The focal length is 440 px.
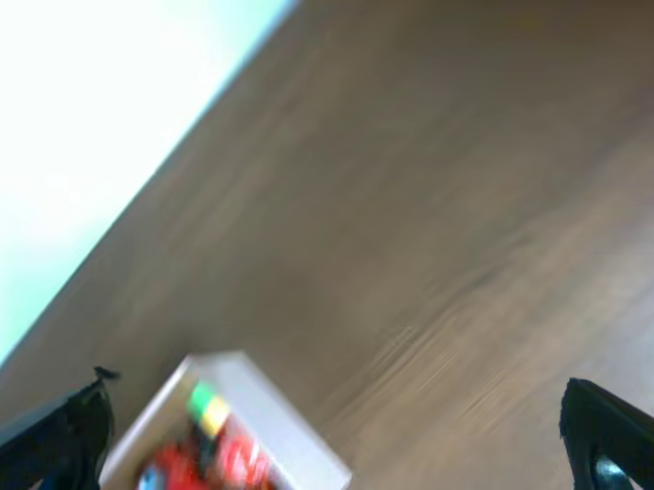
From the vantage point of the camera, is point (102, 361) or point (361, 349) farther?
point (102, 361)

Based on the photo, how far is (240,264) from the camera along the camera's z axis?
0.54 m

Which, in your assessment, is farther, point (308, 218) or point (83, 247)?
point (83, 247)

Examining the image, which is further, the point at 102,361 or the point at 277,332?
the point at 102,361

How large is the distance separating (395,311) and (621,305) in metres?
0.21

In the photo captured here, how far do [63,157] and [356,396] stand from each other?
0.43 metres

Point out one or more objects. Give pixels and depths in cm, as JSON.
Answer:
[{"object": "box", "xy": [290, 429], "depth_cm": 44.7}]

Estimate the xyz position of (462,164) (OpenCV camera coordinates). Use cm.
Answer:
(14.2, -8.5, 46.4)

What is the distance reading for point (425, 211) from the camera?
0.47 metres

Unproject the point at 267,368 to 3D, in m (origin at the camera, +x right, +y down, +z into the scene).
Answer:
(-0.068, 0.142, 0.508)

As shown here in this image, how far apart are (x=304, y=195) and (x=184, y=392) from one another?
0.838 feet

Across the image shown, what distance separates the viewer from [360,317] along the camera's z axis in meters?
0.48

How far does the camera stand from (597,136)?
0.42 metres

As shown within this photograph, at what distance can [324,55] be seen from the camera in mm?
546

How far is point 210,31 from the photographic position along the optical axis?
1.715 feet

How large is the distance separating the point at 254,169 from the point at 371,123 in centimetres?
15.7

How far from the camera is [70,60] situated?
0.44 metres

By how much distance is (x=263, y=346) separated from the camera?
515 millimetres
